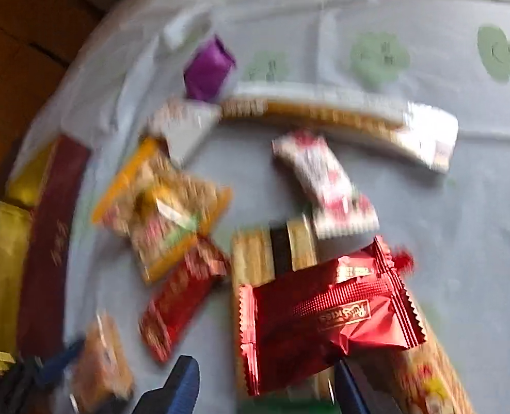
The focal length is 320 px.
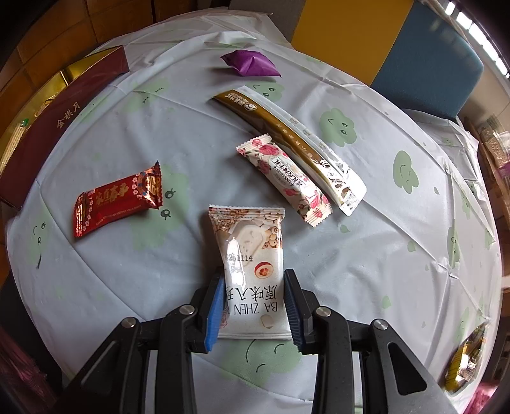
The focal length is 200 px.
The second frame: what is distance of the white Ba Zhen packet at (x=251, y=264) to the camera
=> 11.0 centimetres.
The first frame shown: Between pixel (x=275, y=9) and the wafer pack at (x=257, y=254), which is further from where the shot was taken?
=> Pixel (x=275, y=9).
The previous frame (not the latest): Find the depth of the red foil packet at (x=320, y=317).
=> 12.0 centimetres.
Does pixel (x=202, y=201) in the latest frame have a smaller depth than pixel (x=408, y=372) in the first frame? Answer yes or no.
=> No.
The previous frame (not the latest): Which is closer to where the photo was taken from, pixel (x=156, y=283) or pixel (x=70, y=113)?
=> Pixel (x=156, y=283).
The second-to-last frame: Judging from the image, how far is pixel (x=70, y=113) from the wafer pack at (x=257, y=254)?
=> 48.6 centimetres.
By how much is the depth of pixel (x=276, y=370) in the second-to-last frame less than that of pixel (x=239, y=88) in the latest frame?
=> 4.9 centimetres.
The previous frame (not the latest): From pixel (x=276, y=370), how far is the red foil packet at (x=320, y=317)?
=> 3.0 centimetres.
